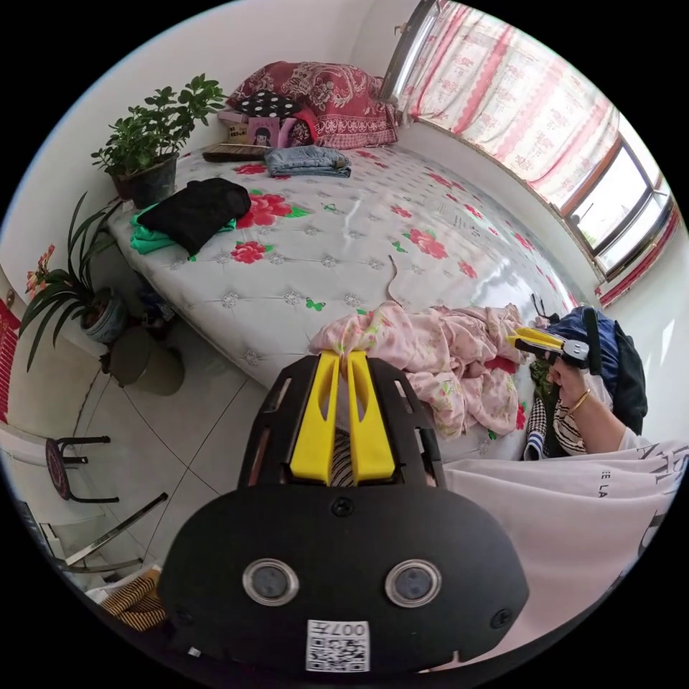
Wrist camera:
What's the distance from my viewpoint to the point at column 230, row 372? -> It's 107.7 centimeters away.
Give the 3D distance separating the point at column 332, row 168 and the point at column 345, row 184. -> My estimate is 10.2 centimeters.
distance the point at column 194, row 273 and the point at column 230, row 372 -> About 87.1 centimeters.
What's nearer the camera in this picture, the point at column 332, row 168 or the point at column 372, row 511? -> The nearer one is the point at column 372, row 511.
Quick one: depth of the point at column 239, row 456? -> Around 90.7 centimeters.
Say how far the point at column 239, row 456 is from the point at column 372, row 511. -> Straight line: 117.0 centimeters.
